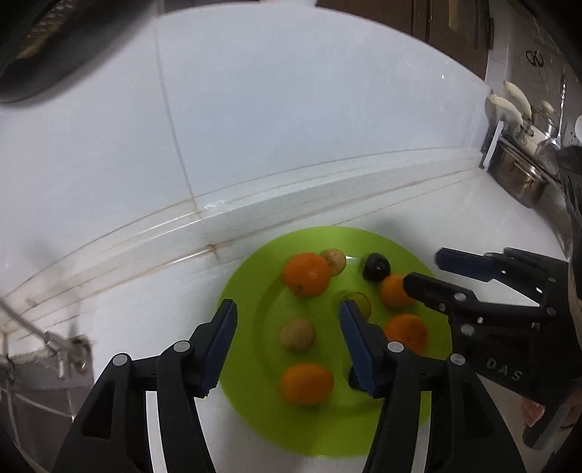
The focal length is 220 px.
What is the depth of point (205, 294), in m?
0.209
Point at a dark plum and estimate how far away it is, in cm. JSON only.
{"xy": [377, 267], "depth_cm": 19.5}
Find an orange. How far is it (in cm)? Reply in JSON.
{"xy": [306, 384], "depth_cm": 12.9}
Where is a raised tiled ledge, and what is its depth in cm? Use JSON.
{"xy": [276, 204], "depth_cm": 24.8}
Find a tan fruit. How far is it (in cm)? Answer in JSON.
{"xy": [298, 334], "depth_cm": 15.9}
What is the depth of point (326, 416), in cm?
12.8
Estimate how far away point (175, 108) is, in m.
0.139
